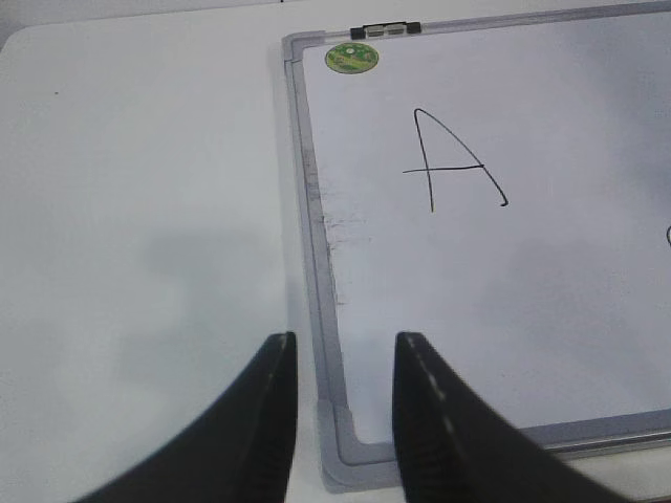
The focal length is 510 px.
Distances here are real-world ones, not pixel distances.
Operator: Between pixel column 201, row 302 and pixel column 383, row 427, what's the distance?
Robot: Approx. 148 millimeters
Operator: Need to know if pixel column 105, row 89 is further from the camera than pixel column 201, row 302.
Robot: Yep
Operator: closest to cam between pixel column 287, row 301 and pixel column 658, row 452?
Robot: Pixel column 658, row 452
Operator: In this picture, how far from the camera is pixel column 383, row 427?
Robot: Approx. 294 millimeters
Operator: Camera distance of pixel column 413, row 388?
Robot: Approx. 95 millimeters
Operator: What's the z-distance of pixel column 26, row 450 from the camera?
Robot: Approx. 299 millimeters
